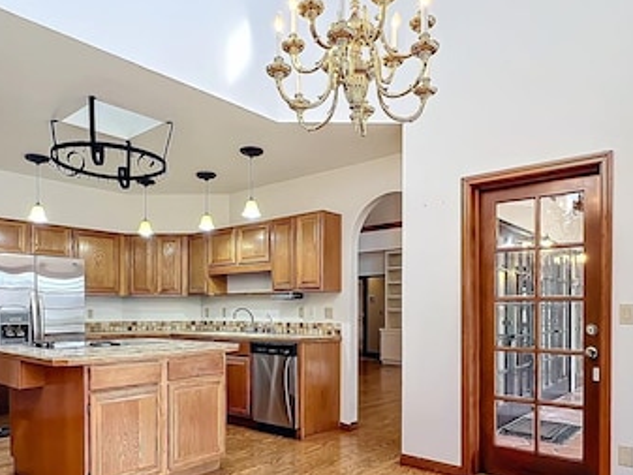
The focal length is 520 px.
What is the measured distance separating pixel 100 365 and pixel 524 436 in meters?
2.72

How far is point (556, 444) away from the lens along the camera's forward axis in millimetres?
3223

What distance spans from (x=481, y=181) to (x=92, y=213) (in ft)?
14.7

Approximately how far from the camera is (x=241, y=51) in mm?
3855

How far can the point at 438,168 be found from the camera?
3.82 meters

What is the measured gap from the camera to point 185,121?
4103 mm

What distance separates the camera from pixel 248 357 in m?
4.98

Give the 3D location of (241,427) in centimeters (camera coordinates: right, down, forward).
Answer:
(-76, 193, 497)

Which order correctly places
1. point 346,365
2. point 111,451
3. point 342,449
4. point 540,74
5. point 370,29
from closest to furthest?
1. point 370,29
2. point 111,451
3. point 540,74
4. point 342,449
5. point 346,365

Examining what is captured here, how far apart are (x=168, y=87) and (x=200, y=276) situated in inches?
122

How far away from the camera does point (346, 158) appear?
5136 millimetres

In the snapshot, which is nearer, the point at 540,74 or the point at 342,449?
the point at 540,74

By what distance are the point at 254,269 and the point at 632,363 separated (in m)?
3.77

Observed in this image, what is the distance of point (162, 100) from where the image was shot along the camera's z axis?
3703 millimetres

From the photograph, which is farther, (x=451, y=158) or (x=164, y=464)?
(x=451, y=158)

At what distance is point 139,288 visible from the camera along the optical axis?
615 centimetres

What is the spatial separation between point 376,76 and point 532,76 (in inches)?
62.0

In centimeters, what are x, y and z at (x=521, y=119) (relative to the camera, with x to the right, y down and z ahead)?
(128, -71, 350)

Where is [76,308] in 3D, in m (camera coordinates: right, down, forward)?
(-2.50, 0.76, 5.20)

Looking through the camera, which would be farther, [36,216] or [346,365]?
[346,365]

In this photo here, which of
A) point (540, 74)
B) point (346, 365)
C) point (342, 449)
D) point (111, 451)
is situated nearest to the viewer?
point (111, 451)

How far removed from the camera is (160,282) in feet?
20.4

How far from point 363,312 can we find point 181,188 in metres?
6.39
